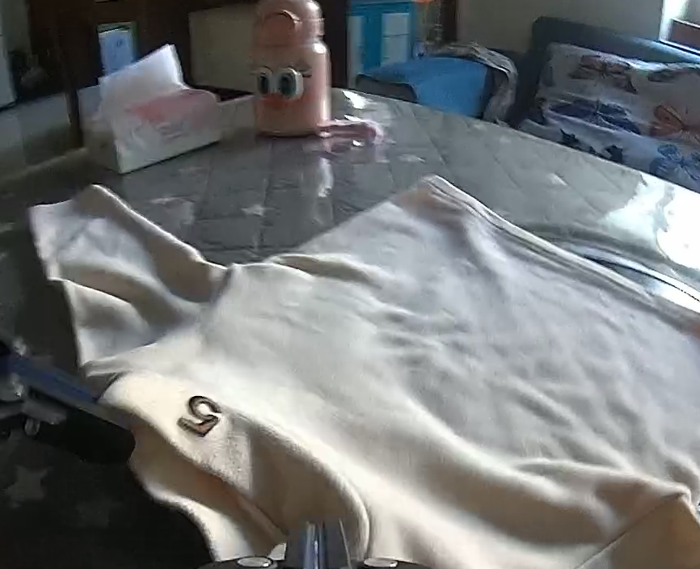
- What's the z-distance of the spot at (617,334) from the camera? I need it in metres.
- Roughly 0.34 metres from the viewpoint.
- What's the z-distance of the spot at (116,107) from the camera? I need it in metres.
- Roughly 0.56 metres from the viewpoint.
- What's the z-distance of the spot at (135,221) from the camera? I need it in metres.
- Roughly 0.44 metres from the viewpoint.
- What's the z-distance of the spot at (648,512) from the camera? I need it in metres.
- Roughly 0.20 metres from the viewpoint.
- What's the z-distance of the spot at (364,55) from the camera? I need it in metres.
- Roughly 3.44 metres from the viewpoint.
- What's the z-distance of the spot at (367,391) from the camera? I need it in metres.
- Roughly 0.29 metres from the viewpoint.
